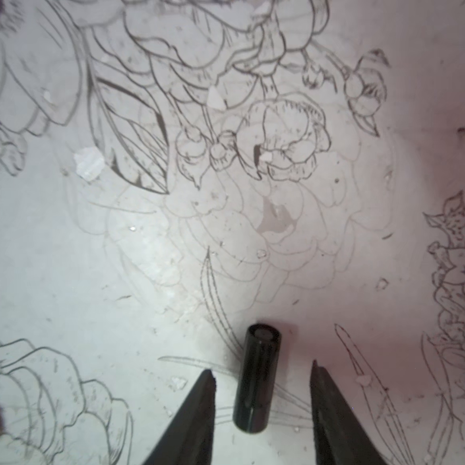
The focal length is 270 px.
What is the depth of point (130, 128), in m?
0.097
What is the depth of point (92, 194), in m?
0.102
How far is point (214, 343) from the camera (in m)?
0.107
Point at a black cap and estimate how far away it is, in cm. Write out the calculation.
Position in the image: (256, 378)
Edges: (239, 376), (275, 381)
Size in pixels = sqrt((275 - 239)^2 + (381 - 376)^2) = 36 px
Physical size: about 1.3 cm
Depth = focal length * physical size / size in pixels = 270 * 1.3 / 36 = 9.8 cm
